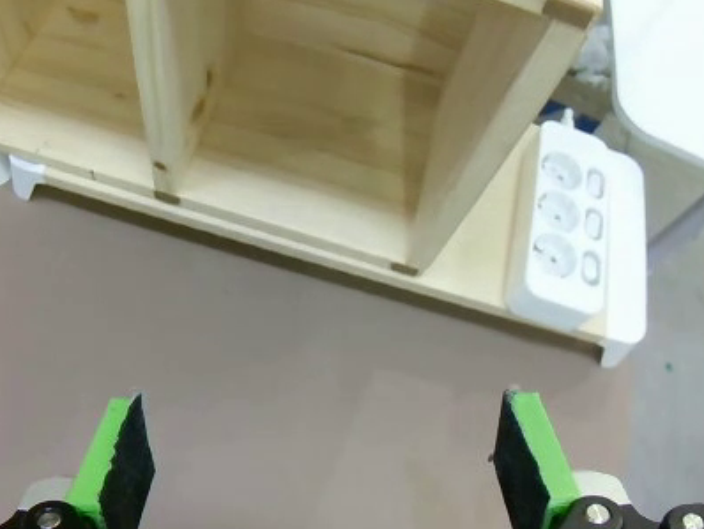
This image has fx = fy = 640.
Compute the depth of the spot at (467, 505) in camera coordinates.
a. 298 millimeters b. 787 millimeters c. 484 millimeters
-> c
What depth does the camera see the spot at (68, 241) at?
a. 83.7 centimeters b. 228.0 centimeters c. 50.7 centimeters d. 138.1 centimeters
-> c
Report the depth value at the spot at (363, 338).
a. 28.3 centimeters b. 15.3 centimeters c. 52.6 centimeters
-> c
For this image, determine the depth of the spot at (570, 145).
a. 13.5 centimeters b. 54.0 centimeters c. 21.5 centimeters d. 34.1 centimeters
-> b
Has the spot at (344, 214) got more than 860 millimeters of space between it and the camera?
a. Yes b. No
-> b
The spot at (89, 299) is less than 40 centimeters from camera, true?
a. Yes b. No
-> b
